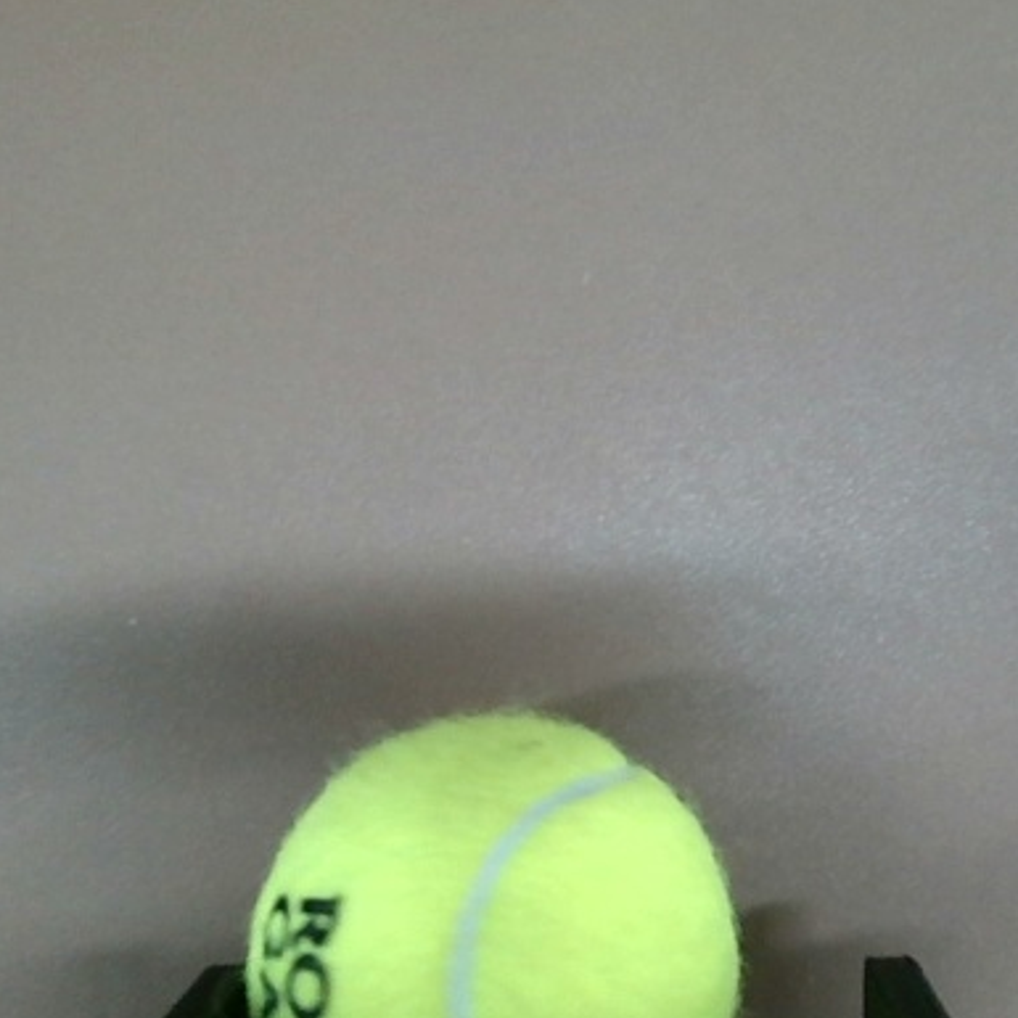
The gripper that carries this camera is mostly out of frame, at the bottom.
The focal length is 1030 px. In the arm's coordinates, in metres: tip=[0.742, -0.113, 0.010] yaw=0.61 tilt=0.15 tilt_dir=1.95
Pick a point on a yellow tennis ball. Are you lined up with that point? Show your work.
Yellow tennis ball: pixel (495, 974)
Going straight down, the gripper lands at: (565, 990)
Error right in the image ≈ -0.007 m
Error up in the image ≈ 0.018 m
Image right, in the arm's axes = (cos(yaw), sin(yaw)) = (cos(0.61), sin(0.61)) = (0.820, 0.573)
Image up, in the arm's axes = (-sin(yaw), cos(yaw)) = (-0.573, 0.820)
Move = error right * image right + error up * image up = -0.007 * (0.820, 0.573) + 0.018 * (-0.573, 0.820) = (-0.016, 0.011) m
Target = tip + move = (0.742, -0.113) + (-0.016, 0.011) = (0.726, -0.102) m
Distance to move = sqrt((-0.016)^2 + 0.011^2) = 0.019 m
Lined up (within 0.02 m)? 0.019 < 0.02, so yes
